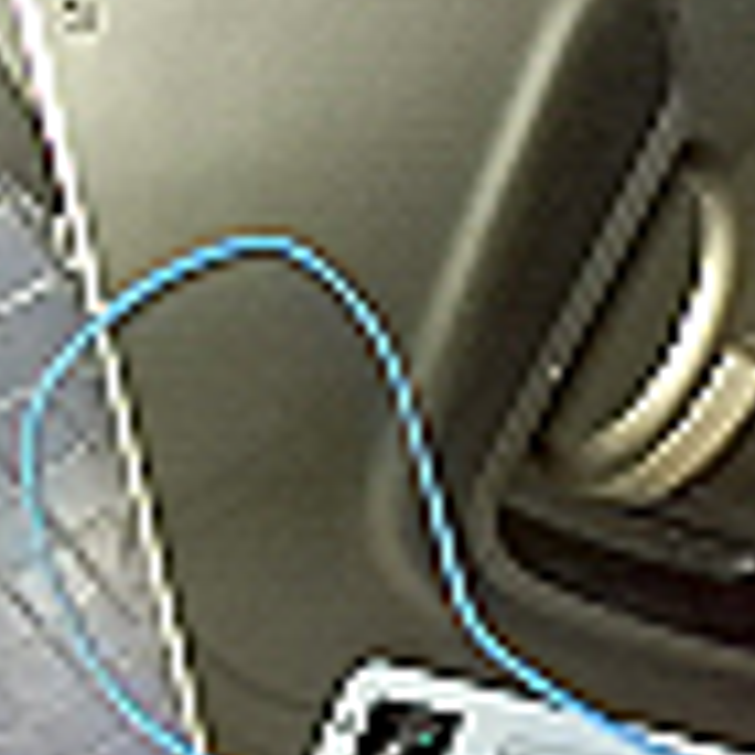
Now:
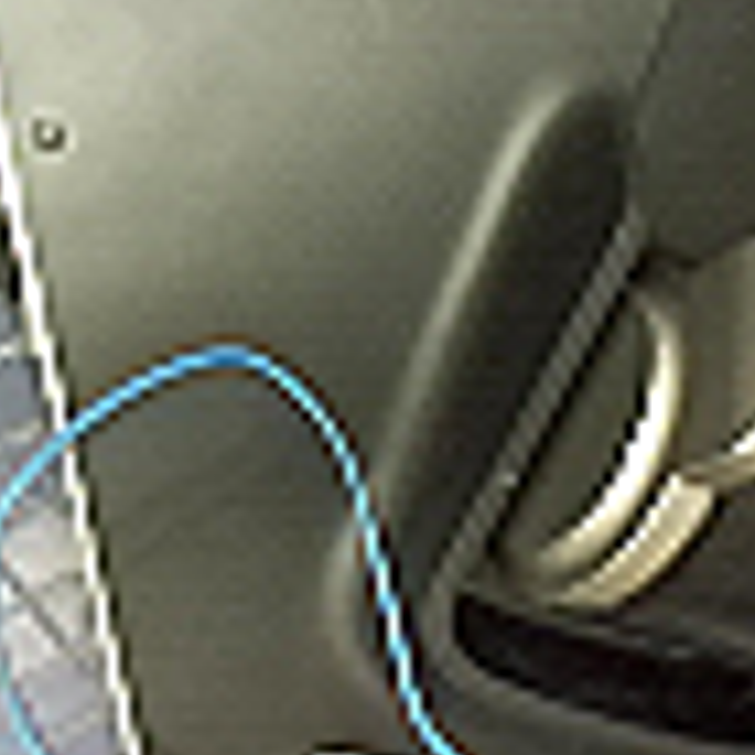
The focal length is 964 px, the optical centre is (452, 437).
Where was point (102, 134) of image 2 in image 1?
[134, 11]
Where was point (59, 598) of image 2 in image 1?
[100, 534]
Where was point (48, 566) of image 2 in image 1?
[90, 503]
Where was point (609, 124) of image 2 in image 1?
[652, 5]
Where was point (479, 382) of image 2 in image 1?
[523, 275]
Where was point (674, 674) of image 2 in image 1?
[725, 583]
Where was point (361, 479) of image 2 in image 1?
[404, 376]
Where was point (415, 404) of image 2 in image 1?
[456, 299]
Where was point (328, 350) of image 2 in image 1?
[367, 242]
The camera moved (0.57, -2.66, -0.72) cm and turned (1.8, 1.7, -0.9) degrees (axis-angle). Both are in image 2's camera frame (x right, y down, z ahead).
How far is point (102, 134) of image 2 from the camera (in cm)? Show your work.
Match in image 1: (134, 11)
Lens distortion: small
Corrected for the turn = (134, 11) rotated by (-1.8, -1.7, 0.9) degrees = (113, 38)
Parallax in y = 38 - 134 = -96 px
Pixels from centre = 38 - 437 = -399 px
Depth = (focal length · move down - pixels from centre · move ahead) / parallax = (964 · (-2.66) - (-399) · (-0.72)) / (-96) = (-2564.24 - 287.28) / (-96) = -2851.52 / (-96) = 29.7 cm
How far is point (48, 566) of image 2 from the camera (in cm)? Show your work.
Match in image 1: (90, 503)
Lens distortion: small
Corrected for the turn = (90, 503) rotated by (-1.8, -1.7, 0.9) degrees = (55, 528)
Parallax in y = 528 - 566 = -38 px
Pixels from centre = 528 - 437 = 91 px
Depth = (focal length · move down - pixels from centre · move ahead) / parallax = (964 · (-2.66) - 91 · (-0.72)) / (-38) = (-2564.24 - (-65.52)) / (-38) = -2498.72 / (-38) = 65.8 cm
